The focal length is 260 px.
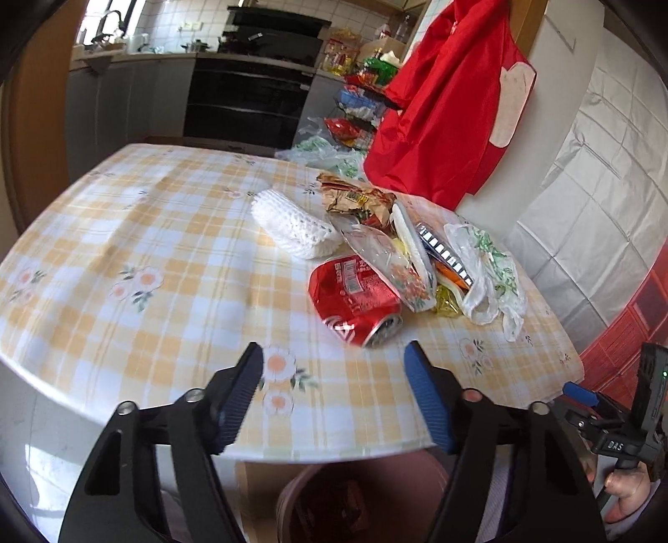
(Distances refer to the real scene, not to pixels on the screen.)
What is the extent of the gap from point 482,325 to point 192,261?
17.39 inches

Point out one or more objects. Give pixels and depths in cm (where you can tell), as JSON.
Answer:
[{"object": "crushed red can", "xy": [355, 299], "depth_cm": 27.1}, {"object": "crumpled brown snack packet", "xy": [355, 201], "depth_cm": 39.8}, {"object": "white foam net sleeve", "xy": [292, 228]}, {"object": "clear printed wrapper", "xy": [388, 267]}]

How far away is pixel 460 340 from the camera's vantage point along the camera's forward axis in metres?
0.331

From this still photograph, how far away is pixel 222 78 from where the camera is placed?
1.303 m

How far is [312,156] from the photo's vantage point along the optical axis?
3.838ft

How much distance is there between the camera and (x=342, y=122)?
1.319 meters

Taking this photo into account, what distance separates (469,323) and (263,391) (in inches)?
12.85

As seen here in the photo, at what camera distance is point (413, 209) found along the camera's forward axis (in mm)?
631

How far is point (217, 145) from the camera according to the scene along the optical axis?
65.72 inches

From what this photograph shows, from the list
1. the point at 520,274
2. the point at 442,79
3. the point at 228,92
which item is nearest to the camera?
the point at 442,79

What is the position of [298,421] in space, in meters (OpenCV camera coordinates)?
(-0.028, 0.122, 0.193)

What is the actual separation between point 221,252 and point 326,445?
0.813ft

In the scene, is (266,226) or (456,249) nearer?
(266,226)

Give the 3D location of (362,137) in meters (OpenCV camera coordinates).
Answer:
(0.170, -0.782, 1.280)

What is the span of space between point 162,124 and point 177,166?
1.724 meters

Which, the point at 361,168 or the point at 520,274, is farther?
the point at 361,168

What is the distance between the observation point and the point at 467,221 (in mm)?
705

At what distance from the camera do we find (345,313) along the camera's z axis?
25.4 centimetres
